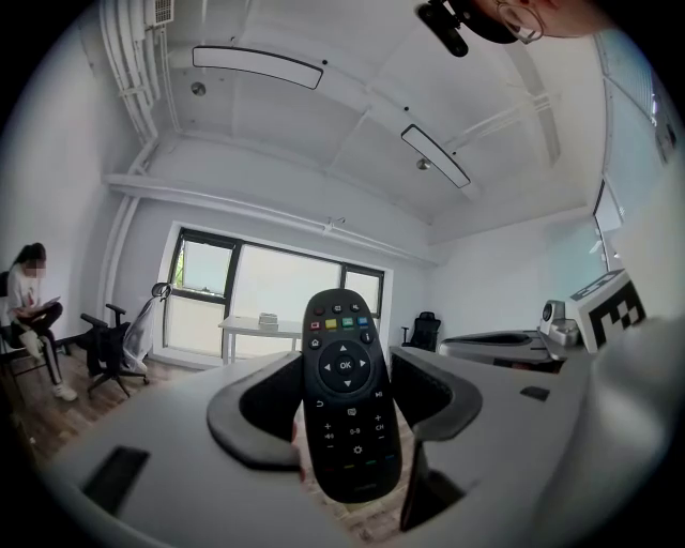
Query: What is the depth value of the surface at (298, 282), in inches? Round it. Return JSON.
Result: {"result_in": 98}
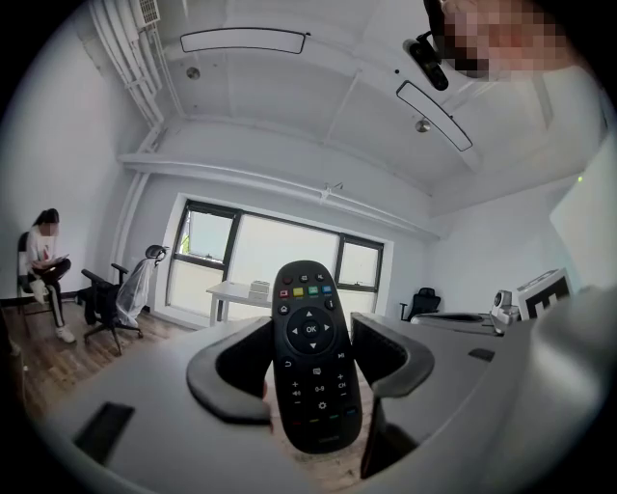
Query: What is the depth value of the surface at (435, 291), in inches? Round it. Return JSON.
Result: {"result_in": 87}
